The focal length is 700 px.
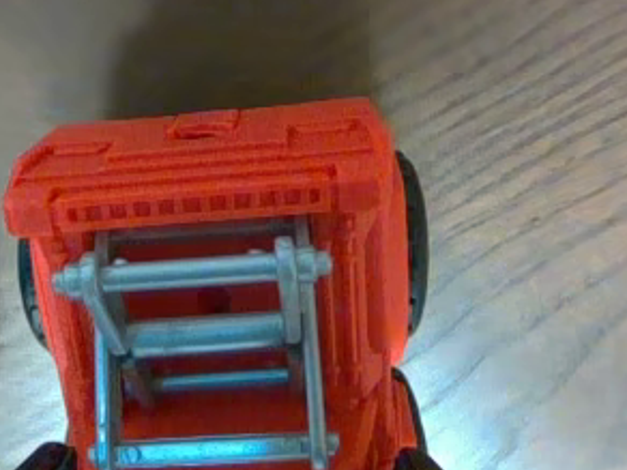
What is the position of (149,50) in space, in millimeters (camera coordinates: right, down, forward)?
(-33, -37, 138)

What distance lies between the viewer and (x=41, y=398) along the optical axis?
15.9 centimetres

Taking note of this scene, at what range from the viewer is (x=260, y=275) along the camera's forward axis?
79 millimetres

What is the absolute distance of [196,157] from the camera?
87 mm

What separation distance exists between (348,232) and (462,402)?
3.77 inches

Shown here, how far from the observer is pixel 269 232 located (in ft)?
0.274

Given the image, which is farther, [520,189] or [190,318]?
[520,189]

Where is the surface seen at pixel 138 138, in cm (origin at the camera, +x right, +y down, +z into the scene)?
(-2.4, -1.3, 9.2)

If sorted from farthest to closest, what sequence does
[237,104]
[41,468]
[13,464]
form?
1. [13,464]
2. [237,104]
3. [41,468]

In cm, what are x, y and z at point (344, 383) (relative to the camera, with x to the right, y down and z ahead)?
(0.4, 1.8, 8.6)

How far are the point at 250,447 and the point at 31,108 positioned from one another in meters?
0.093

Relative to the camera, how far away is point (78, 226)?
0.079 meters

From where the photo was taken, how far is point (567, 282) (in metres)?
0.156

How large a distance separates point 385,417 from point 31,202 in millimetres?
51

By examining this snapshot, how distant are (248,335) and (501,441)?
0.105m

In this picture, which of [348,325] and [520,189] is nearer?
[348,325]

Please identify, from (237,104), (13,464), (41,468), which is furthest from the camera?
(13,464)

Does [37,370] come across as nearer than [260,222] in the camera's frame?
No

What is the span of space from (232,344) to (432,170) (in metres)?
0.078

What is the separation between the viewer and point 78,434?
0.274 ft

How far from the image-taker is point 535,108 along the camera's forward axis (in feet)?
0.475

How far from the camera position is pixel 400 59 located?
0.462ft
